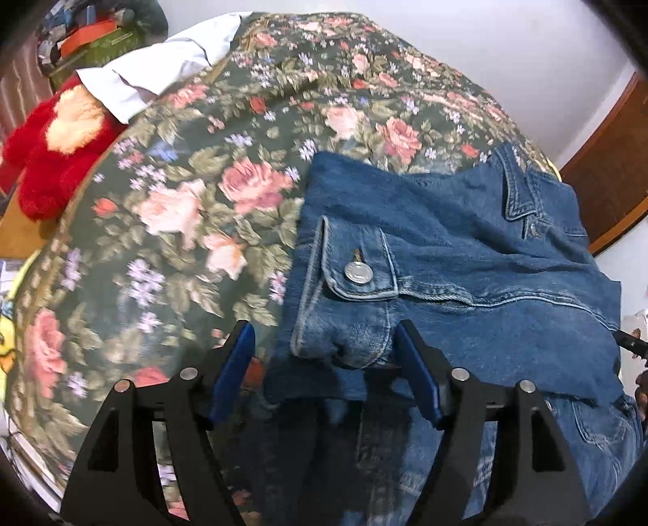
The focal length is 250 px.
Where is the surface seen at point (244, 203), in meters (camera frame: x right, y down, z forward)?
(-0.066, -0.046, 0.192)

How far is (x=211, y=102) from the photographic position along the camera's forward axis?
0.663 ft

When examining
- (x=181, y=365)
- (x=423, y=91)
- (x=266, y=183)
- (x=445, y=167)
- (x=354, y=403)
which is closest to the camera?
(x=181, y=365)

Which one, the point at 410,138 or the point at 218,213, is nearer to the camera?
the point at 218,213

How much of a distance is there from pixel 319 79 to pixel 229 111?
0.144 metres

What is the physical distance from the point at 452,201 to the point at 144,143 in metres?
0.295

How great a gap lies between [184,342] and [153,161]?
0.159 meters

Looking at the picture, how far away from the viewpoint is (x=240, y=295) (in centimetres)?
16.1

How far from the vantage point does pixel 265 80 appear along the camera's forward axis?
0.236 meters

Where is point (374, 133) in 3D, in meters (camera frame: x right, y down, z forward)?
(0.054, -0.139, 0.243)

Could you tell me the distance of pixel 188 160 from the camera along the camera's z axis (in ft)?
0.611

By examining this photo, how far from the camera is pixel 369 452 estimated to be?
11.5 centimetres

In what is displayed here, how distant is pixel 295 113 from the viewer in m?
0.248

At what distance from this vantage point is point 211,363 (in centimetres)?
7.6

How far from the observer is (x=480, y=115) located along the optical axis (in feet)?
0.939

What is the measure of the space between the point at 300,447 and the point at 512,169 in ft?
1.076

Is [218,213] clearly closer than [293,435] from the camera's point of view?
No
